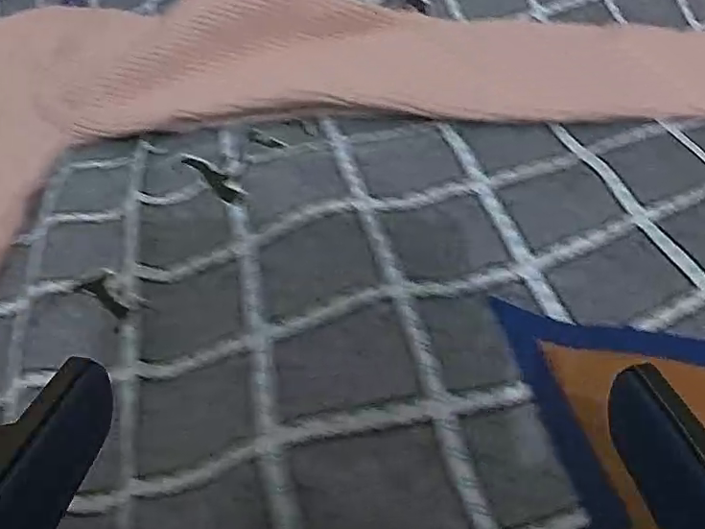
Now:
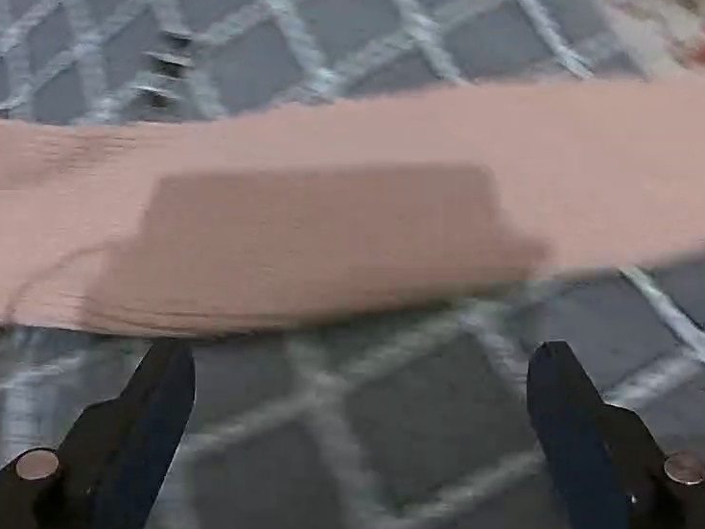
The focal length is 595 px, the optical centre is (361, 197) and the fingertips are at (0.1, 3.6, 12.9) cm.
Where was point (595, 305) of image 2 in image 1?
out of view
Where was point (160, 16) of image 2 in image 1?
out of view
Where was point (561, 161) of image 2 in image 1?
[698, 71]
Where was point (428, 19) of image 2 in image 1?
out of view
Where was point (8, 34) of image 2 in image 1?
out of view
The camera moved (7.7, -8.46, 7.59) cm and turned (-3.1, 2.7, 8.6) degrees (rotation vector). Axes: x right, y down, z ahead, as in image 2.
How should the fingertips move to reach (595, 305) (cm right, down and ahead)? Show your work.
Match in image 1: out of view, so can't triangulate
Depth ≈ 13.7 cm
Right of the camera ≈ 5.8 cm
Down from the camera ≈ 2.7 cm
From the fingertips = (right, down, depth) - fingertips = (5.8, 2.7, 13.7) - (0.1, 3.6, 12.9) = (5.7, -0.9, 0.8) cm
Between the fingers? no
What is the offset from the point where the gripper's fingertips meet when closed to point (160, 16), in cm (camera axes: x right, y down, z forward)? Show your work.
Match in image 1: out of view, so can't triangulate
Depth ≈ 23.1 cm
Right of the camera ≈ -8.4 cm
Down from the camera ≈ -7.6 cm
From the fingertips = (right, down, depth) - fingertips = (-8.4, -7.6, 23.1) - (0.1, 3.6, 12.9) = (-8.5, -11.2, 10.2) cm
Between the fingers? no
